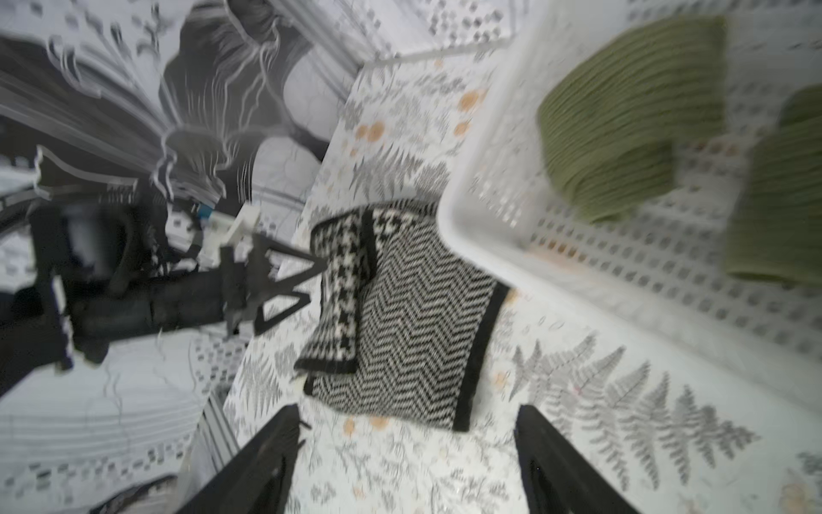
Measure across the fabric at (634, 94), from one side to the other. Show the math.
True size ≈ 10.4 cm
Opposite edges: (610, 43), (673, 178)
Size in pixels = √((673 - 610)² + (178 - 43)²) = 149 px
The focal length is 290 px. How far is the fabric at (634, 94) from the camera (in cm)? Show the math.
Depth = focal length × true size / size in pixels = 290 × 10.4 / 149 = 20.2 cm
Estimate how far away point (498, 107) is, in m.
0.250
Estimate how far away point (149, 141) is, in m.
0.464
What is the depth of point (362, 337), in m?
0.347
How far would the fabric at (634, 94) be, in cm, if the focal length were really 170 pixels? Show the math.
Depth = focal length × true size / size in pixels = 170 × 10.4 / 149 = 11.9 cm
